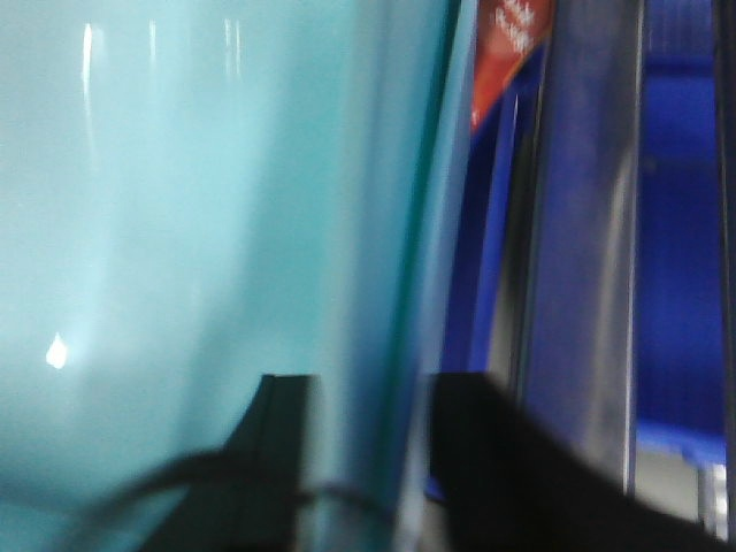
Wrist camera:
### camera to the point at 392,441 distance pls
Round it.
~4 in

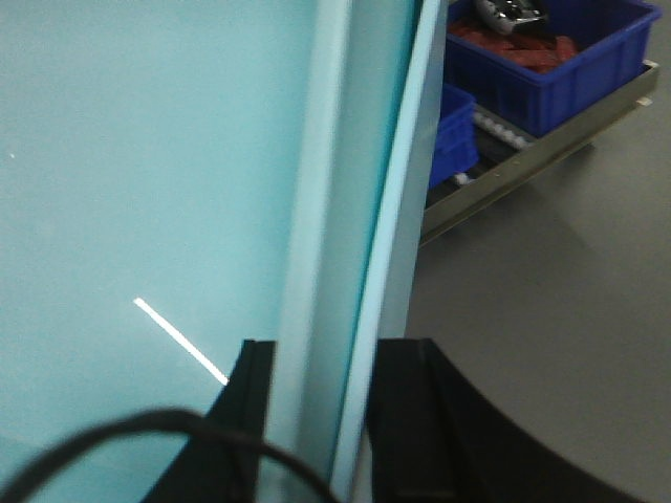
### camera to the point at 309,18 distance pls
Round it.
~8 in

